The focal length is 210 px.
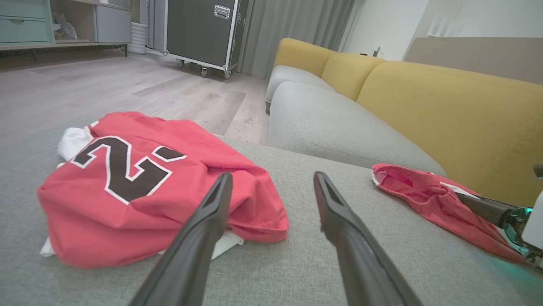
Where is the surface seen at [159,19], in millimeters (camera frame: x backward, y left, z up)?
(-2878, 1600, 2041)

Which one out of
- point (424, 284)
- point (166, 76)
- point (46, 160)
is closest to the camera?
point (424, 284)

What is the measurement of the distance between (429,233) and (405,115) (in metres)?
0.923

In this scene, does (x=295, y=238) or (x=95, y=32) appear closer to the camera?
(x=295, y=238)

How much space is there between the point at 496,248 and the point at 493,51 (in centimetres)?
122.7

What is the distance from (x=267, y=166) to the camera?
1.040 ft

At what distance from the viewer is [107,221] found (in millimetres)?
137

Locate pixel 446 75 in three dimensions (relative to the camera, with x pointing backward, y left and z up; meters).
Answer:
(-0.863, -0.751, 0.378)

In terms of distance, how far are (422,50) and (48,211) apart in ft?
6.418

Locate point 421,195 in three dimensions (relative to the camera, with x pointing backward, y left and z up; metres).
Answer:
(-0.312, -0.229, -0.050)

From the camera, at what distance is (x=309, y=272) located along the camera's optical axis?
0.179m

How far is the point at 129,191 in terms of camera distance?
0.540 ft

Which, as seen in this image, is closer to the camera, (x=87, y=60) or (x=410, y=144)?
(x=410, y=144)

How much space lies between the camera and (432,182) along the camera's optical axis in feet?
0.993

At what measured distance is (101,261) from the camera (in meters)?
0.132

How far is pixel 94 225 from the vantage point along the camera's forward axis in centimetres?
13.9

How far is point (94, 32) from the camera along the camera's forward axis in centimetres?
178.5

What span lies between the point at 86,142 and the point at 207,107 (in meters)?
1.418

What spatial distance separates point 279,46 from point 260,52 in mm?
780

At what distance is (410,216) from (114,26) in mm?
2800

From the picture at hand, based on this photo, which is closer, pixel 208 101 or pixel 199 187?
pixel 199 187

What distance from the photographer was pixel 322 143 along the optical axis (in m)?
0.597

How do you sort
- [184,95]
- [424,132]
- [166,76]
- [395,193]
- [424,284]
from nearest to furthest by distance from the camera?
[424,284] < [395,193] < [424,132] < [184,95] < [166,76]
